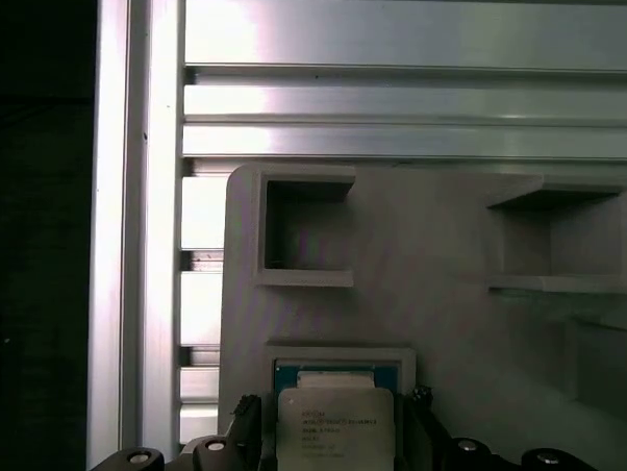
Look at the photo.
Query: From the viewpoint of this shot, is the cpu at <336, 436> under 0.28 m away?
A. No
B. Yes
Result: B
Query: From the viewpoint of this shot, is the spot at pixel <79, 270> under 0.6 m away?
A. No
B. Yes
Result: A
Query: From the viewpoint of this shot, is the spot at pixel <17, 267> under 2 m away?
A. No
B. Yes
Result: B
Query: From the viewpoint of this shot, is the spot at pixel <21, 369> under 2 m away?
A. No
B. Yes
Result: B
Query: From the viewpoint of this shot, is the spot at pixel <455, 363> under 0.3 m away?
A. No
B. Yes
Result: B
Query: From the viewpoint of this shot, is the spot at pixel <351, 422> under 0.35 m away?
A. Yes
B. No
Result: A
